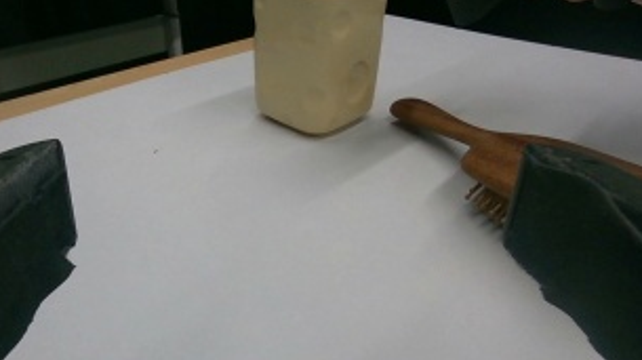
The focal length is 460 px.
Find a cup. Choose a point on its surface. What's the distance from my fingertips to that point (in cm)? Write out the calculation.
Where the fingertips would meet: pixel (298, 203), depth ≈ 11.2 cm
Cup: pixel (321, 51), depth ≈ 32.0 cm
Ahead = object depth − fingertip depth = 32.0 − 11.2 = 20.8 cm
Right of the fingertips ≈ 3.6 cm
Down from the fingertips ≈ -9.4 cm
Straight-line distance = √(ahead² + right² + down²) = √(20.8² + 3.6² + (-9.4)²) = 23.1 cm
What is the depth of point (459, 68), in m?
0.506
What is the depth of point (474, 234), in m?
0.259
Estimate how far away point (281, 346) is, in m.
0.195
